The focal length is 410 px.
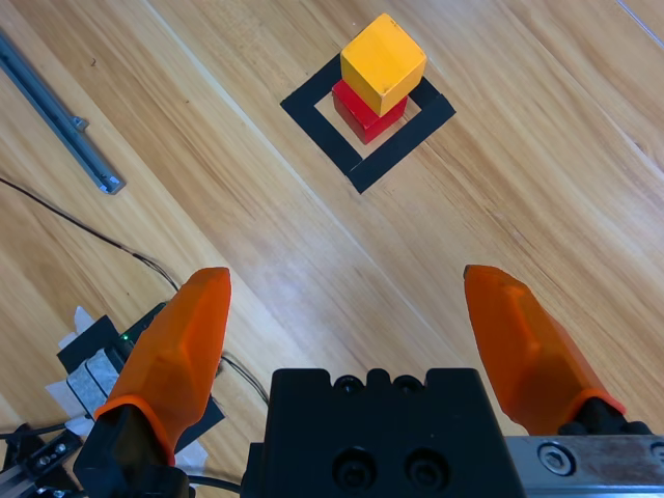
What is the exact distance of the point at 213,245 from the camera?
0.338 m

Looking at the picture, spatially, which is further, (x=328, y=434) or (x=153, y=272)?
(x=153, y=272)

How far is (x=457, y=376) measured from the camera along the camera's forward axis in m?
0.083

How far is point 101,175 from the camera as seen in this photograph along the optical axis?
1.089 ft

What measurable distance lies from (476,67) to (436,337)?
0.725ft

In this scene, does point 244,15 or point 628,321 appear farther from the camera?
point 244,15

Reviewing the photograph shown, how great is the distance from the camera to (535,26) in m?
0.326

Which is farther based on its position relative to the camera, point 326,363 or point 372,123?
point 326,363

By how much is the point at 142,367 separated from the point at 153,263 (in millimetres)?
275

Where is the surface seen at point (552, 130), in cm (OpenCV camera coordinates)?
(17.7, -10.2, 32.3)

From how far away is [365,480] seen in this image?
0.067 meters

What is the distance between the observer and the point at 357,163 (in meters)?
0.333

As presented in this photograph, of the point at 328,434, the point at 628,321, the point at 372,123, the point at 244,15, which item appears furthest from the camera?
the point at 244,15

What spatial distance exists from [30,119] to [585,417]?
0.440m

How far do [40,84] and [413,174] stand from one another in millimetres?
320

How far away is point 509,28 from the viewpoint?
32.7cm

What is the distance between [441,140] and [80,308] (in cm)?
33.4

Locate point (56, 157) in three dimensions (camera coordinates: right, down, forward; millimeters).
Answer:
(-238, -87, 348)

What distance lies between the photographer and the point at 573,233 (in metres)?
0.320

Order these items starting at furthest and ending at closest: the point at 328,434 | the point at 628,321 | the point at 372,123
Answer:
the point at 628,321 > the point at 372,123 > the point at 328,434

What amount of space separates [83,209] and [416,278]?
0.287 m

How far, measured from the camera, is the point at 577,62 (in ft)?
1.059

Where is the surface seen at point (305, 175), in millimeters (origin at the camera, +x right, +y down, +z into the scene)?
(-22, -67, 335)
